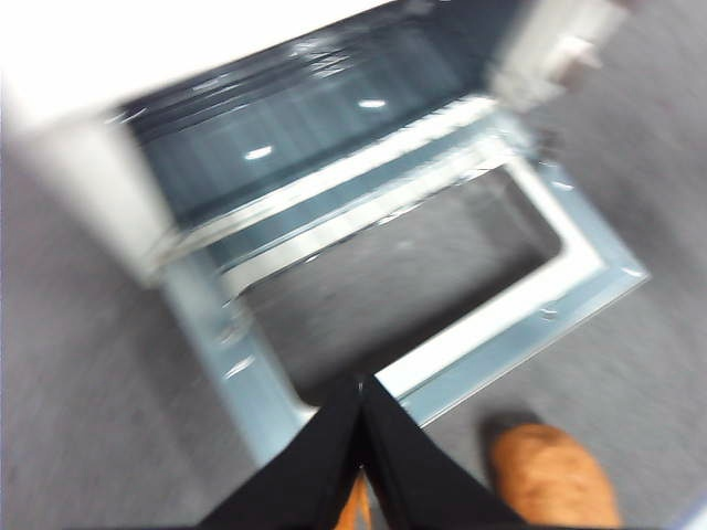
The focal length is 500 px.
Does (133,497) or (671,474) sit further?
(671,474)

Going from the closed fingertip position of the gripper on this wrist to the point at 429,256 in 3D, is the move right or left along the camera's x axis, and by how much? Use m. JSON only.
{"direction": "right", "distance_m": 0.051}

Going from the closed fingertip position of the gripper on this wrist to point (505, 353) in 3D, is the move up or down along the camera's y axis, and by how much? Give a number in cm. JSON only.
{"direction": "down", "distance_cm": 2.6}

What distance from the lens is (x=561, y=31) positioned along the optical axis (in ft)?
1.153

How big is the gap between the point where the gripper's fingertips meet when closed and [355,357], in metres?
0.233

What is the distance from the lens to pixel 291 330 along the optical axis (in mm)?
354

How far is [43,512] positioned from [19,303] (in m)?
0.133

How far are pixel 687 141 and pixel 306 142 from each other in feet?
1.167

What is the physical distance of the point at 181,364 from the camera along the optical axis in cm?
33.6

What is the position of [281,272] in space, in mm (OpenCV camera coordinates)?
(-59, 5, 367)

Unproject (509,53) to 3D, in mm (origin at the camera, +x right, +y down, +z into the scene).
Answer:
(103, -148, 350)

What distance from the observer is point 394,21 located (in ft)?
1.382

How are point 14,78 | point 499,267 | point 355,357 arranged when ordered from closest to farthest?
point 14,78
point 355,357
point 499,267

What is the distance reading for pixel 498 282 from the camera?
0.390 meters

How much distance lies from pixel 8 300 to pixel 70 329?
46 mm

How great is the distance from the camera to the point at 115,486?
1.003 ft

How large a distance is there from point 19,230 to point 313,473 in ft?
1.183

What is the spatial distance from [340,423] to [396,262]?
0.957ft

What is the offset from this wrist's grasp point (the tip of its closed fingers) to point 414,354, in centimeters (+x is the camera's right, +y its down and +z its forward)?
(3.2, 2.6, 19.1)

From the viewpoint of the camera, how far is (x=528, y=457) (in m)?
0.304

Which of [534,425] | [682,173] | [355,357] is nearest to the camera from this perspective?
[534,425]

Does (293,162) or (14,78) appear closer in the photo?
(14,78)

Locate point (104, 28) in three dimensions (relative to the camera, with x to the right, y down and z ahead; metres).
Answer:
(-0.084, -0.078, 0.165)

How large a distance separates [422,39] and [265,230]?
215 millimetres

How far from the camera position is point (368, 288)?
0.374 metres

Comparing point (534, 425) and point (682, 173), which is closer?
point (534, 425)

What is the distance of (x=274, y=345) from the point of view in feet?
1.146
